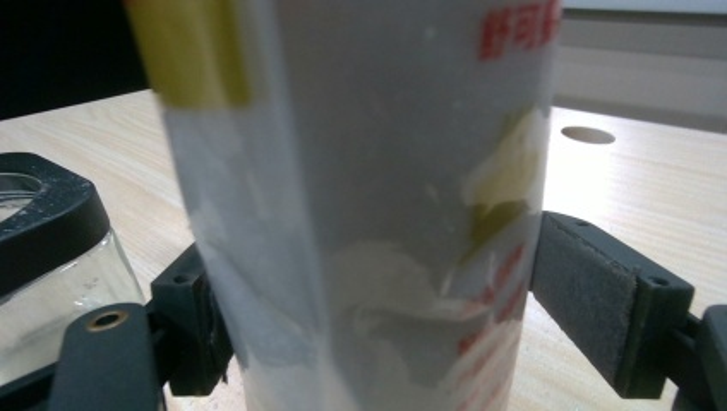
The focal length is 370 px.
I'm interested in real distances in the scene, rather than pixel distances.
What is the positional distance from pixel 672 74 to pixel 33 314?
890 millimetres

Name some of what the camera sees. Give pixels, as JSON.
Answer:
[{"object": "pouch", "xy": [359, 206]}]

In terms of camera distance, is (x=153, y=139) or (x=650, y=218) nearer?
(x=650, y=218)

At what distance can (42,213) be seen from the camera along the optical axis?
10.5cm

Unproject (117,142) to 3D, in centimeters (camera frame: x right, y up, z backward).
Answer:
(-24.2, 6.1, -36.5)

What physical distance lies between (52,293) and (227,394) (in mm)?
72

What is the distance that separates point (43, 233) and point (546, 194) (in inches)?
11.01

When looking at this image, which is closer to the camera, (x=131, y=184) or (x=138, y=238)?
(x=138, y=238)

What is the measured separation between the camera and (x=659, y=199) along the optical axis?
0.263 m

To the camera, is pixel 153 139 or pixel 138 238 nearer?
pixel 138 238

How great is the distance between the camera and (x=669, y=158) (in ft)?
1.047

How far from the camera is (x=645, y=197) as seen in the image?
26.5 centimetres

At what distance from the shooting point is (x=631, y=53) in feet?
2.217

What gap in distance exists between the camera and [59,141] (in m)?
0.369

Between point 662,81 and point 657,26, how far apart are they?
0.314ft

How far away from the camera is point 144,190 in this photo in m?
0.286

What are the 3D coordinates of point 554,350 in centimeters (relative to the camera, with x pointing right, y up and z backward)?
(8.3, -6.3, -16.1)

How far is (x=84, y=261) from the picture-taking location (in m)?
0.114
